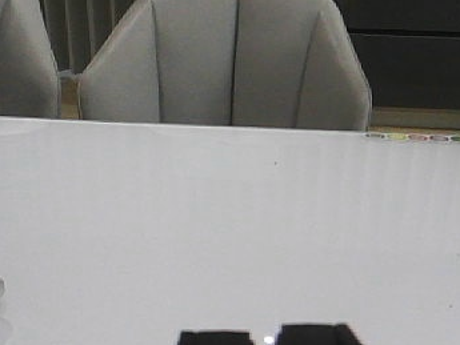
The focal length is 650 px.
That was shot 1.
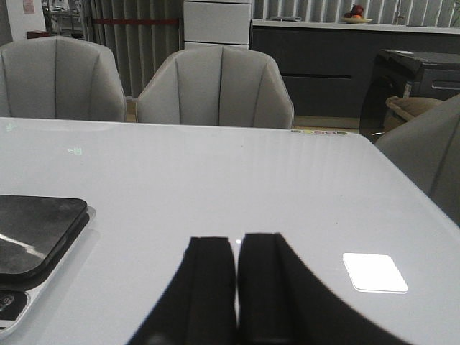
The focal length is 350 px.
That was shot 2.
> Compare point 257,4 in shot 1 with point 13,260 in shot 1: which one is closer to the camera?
Depth-wise, of point 257,4 in shot 1 and point 13,260 in shot 1, the nearer is point 13,260 in shot 1.
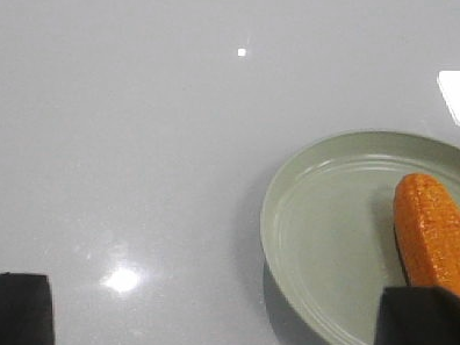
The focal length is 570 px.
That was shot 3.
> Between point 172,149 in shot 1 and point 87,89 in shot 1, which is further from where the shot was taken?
Of point 87,89 in shot 1 and point 172,149 in shot 1, the more distant from the viewpoint is point 87,89 in shot 1.
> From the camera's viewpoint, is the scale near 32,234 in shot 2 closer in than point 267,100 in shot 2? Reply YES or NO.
YES
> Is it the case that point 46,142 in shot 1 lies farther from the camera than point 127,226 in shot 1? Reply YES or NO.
YES
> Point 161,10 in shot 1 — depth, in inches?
Point 161,10 in shot 1 lies at roughly 44.7 inches from the camera.
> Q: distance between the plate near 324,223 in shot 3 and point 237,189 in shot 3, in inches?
The actual distance between the plate near 324,223 in shot 3 and point 237,189 in shot 3 is close to 2.7 inches.
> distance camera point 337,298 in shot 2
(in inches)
Measured from the camera, point 337,298 in shot 2 is 3.2 inches away.
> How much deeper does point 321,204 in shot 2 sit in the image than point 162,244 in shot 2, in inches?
The depth gap between point 162,244 in shot 2 and the farther point 321,204 in shot 2 is 4.2 inches.
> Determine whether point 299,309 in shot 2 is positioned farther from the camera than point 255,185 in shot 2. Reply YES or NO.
NO
